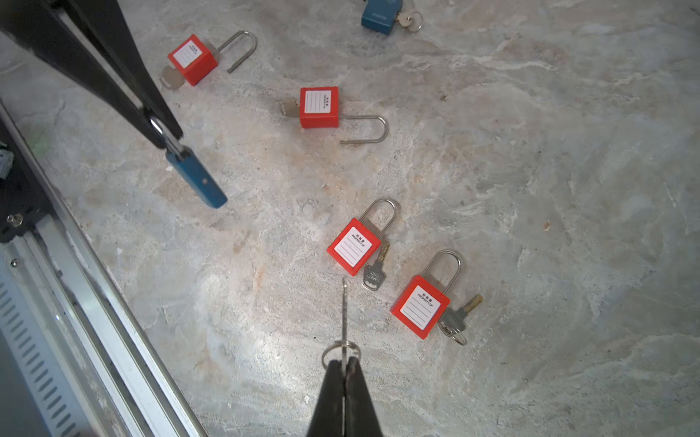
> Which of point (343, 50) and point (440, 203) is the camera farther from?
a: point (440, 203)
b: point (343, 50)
b
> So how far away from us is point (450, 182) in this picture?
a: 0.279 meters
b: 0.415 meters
a
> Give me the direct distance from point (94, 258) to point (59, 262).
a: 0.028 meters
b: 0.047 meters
b
